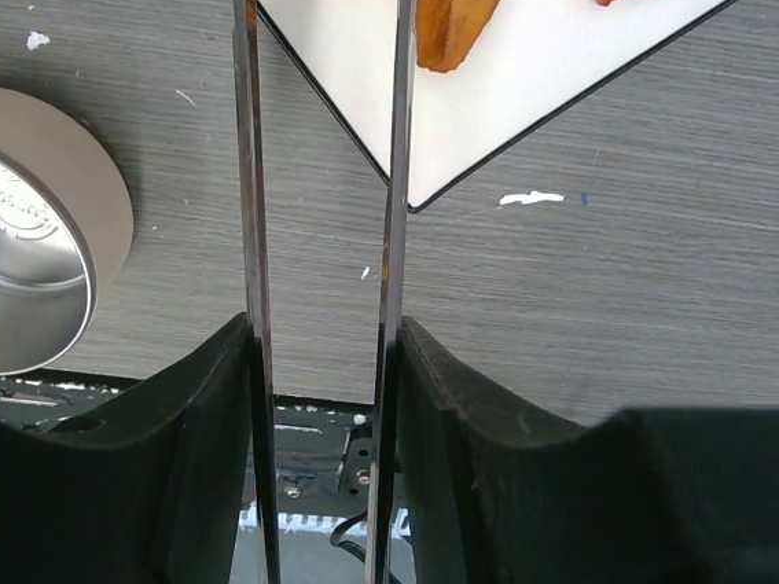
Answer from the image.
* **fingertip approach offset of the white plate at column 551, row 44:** 12.1 cm
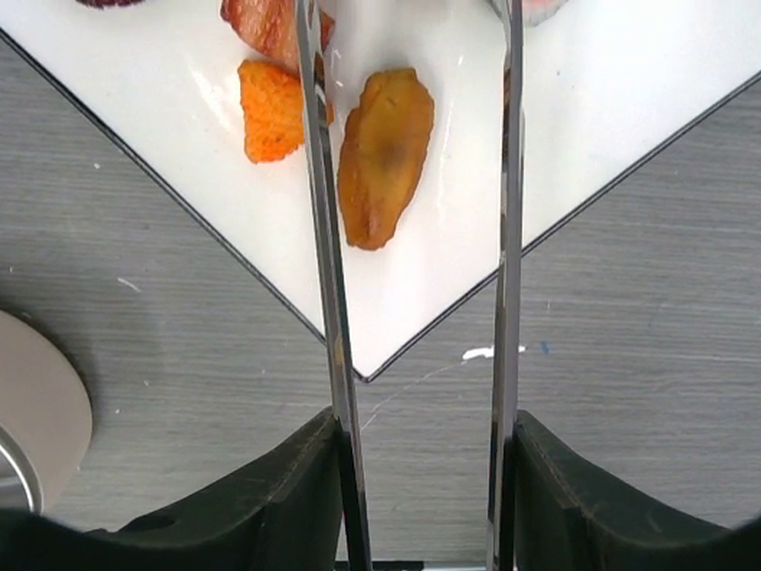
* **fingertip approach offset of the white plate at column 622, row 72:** 13.4 cm
